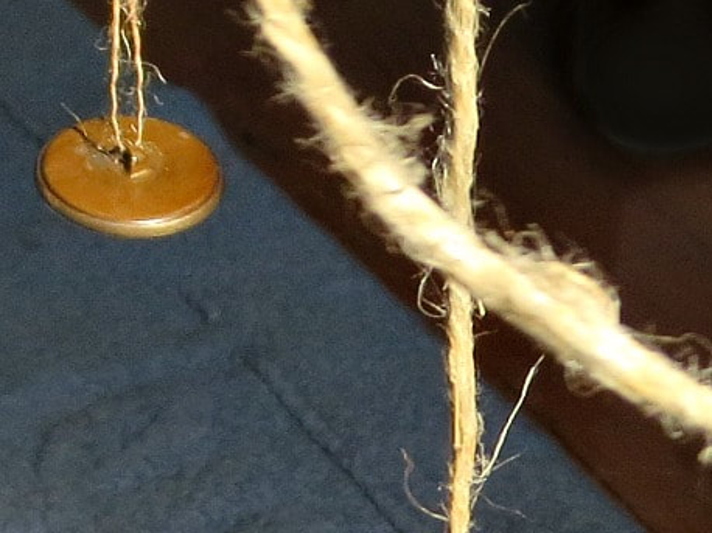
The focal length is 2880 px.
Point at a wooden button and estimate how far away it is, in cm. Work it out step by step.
Location: (131, 179)
Edge pixels: (36, 170), (223, 187)
Apparent size = √((223 - 36)² + (187 - 170)²) = 188 px
Real size ≈ 3.3 cm
Distance from the camera = focal length · real size / apparent size = 2880 · 3.3 / 188 = 50.6 cm
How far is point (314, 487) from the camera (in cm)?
57.5
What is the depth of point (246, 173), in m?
0.684
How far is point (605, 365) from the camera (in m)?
0.250
